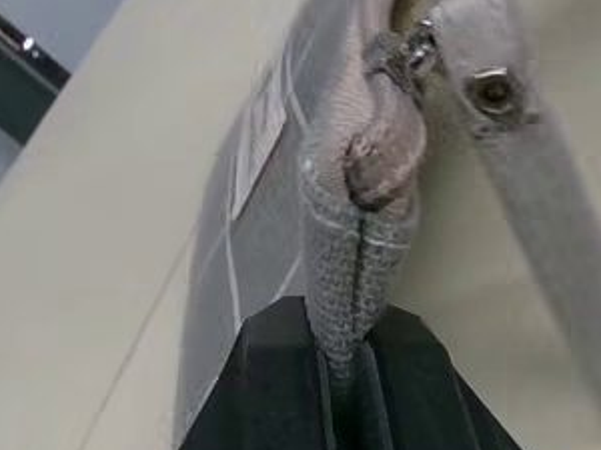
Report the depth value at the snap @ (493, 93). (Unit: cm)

8.1

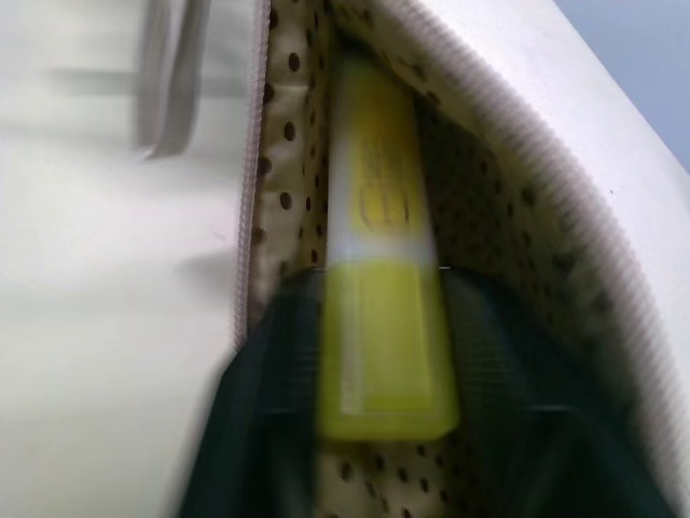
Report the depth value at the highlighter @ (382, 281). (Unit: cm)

8.8

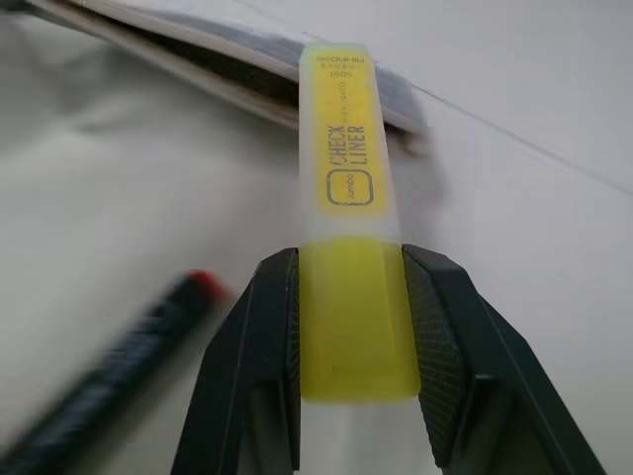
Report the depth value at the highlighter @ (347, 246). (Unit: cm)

9.2

